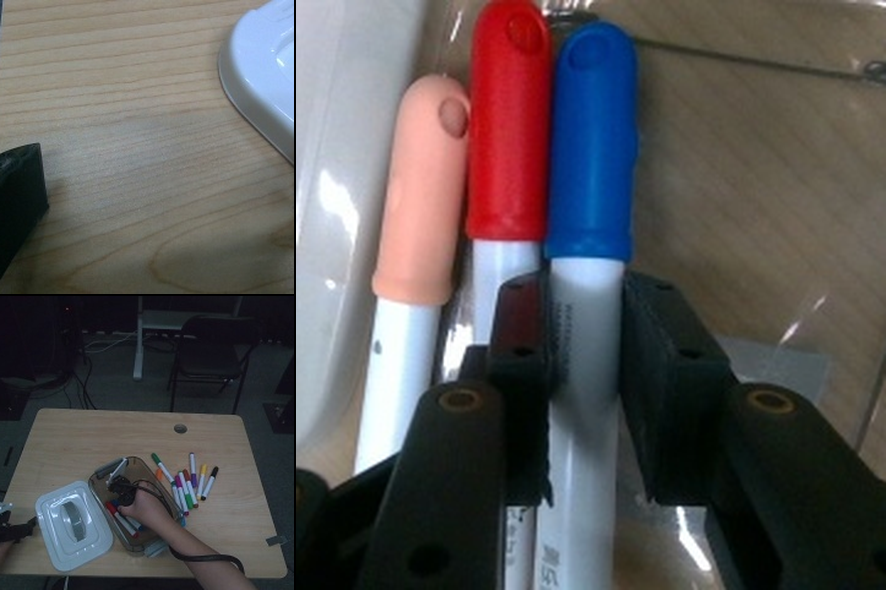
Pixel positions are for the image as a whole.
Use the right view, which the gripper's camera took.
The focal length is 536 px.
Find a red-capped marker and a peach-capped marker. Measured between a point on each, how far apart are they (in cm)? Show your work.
Red-capped marker: pixel (508, 121), depth ≈ 10.9 cm
Peach-capped marker: pixel (425, 185), depth ≈ 11.6 cm
Offset across the image ≈ 2.2 cm
Depth offset = 11.6 − 10.9 = 0.7 cm
Straight-line distance = √(offset across the image² + depth offset²) = √(2.2² + 0.7²) = 2.3 cm
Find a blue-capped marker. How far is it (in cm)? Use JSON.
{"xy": [590, 149], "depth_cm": 9.1}
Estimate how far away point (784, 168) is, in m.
0.117
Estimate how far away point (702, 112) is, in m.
0.118
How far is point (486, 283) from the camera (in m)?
0.102
